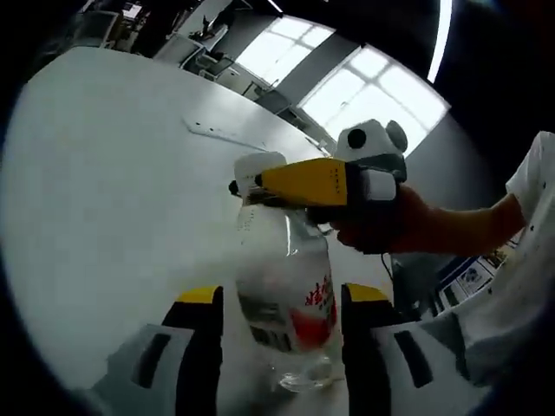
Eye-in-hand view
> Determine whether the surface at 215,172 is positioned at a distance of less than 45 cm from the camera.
yes
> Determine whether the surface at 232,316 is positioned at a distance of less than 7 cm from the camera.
no
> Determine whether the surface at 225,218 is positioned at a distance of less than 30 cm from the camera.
yes
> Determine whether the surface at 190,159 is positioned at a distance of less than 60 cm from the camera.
yes
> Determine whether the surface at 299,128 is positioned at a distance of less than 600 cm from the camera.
yes
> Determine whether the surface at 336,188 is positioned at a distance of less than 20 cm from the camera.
yes
